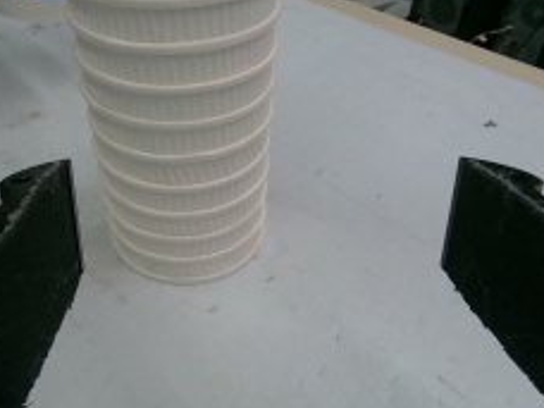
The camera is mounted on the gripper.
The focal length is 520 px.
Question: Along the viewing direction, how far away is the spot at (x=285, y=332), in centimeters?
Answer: About 22.6cm.

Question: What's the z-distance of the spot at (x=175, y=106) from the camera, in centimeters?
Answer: About 17.9cm.

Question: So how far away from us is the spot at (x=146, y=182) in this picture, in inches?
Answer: About 8.0in.

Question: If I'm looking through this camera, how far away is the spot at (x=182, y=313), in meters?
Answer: About 0.229m.

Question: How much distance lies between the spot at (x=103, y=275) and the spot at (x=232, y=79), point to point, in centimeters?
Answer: About 11.9cm.

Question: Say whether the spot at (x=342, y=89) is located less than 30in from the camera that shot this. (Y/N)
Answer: Y.

